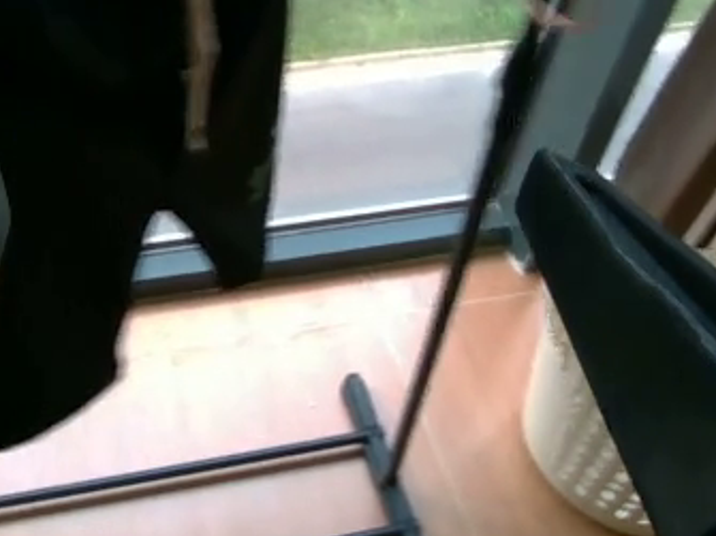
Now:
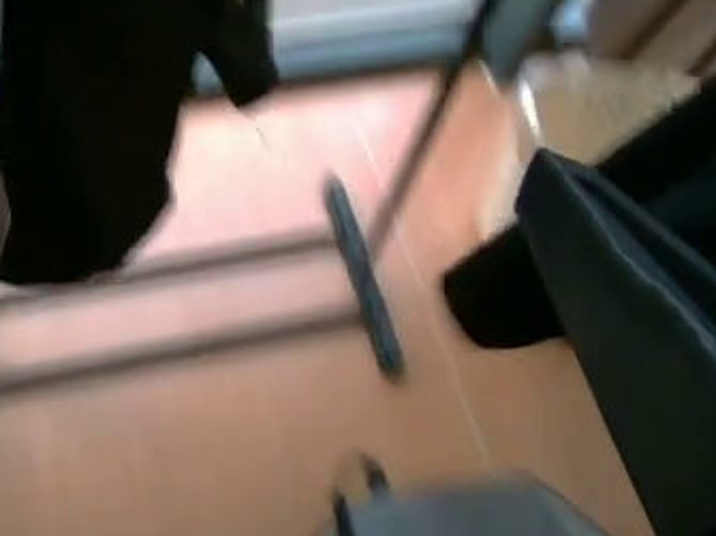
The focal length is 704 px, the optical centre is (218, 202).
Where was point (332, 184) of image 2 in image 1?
[351, 381]
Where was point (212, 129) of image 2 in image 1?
[220, 321]
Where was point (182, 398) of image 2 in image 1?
out of view
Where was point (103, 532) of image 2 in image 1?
out of view
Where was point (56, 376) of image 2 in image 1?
out of view
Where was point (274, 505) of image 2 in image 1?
out of view
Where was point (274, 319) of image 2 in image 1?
out of view
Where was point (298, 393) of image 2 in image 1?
out of view
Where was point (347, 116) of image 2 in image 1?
[364, 307]
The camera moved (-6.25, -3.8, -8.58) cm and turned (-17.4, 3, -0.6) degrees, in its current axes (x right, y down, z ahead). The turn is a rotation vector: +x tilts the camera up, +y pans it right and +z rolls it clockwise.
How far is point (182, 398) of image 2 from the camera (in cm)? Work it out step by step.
Match in image 1: out of view, so can't triangulate
Depth by eye ≈ 129.5 cm
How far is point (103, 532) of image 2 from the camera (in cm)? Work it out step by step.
Match in image 1: out of view, so can't triangulate
Depth by eye ≈ 117.5 cm
